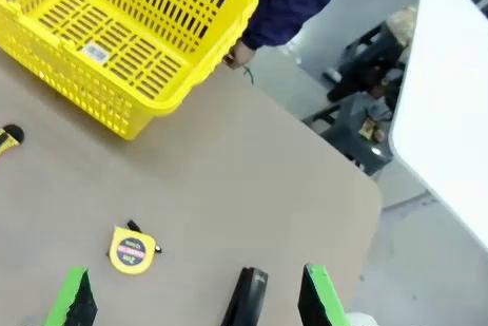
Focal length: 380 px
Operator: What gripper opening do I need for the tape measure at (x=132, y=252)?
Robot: 6.3 cm
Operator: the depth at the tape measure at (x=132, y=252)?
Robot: 49.8 cm
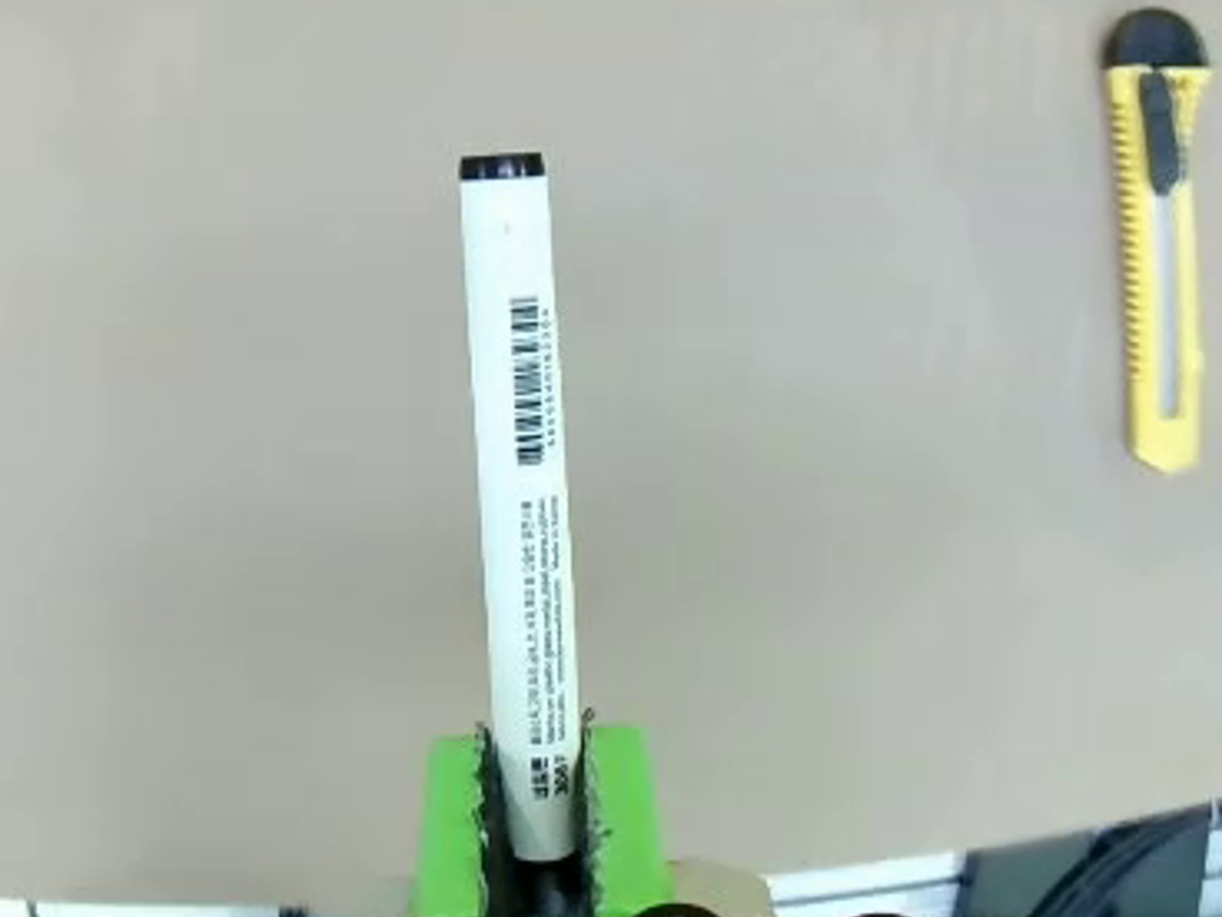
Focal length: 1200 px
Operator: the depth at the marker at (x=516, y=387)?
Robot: 12.7 cm
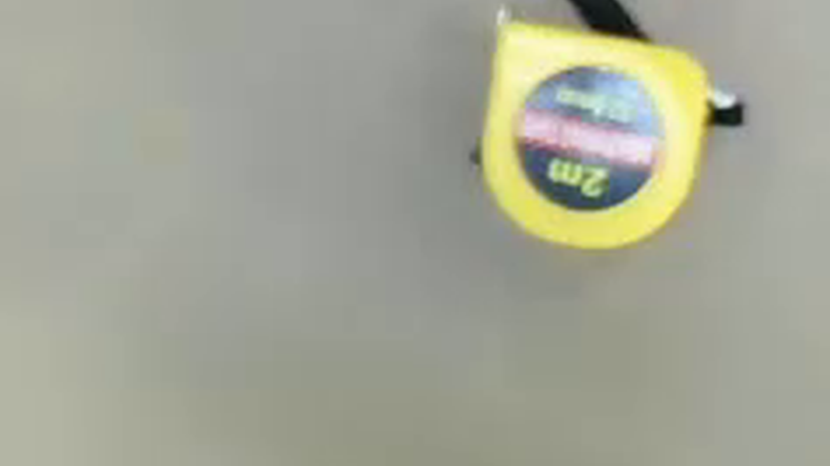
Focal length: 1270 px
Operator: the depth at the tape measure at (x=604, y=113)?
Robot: 33.5 cm
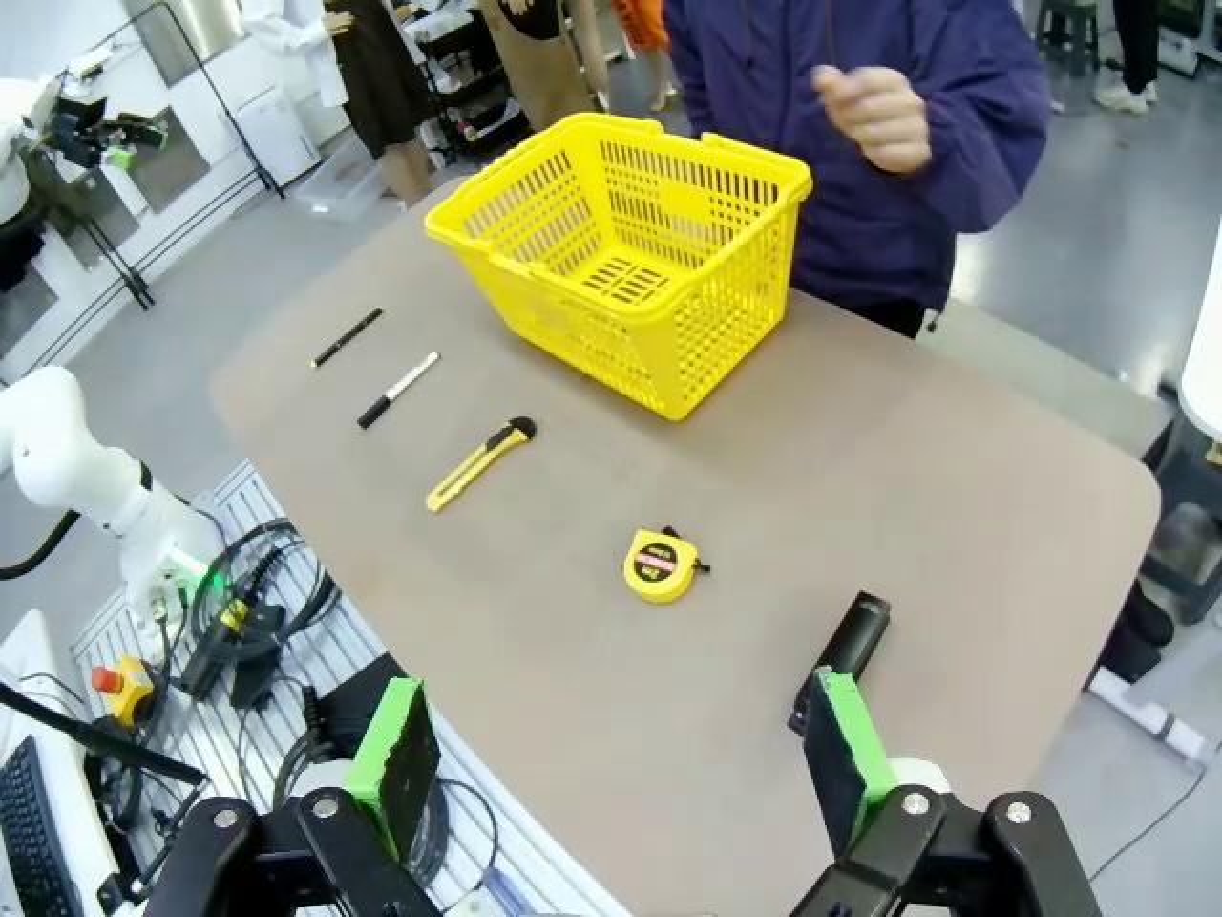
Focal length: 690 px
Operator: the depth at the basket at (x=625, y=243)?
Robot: 87.6 cm
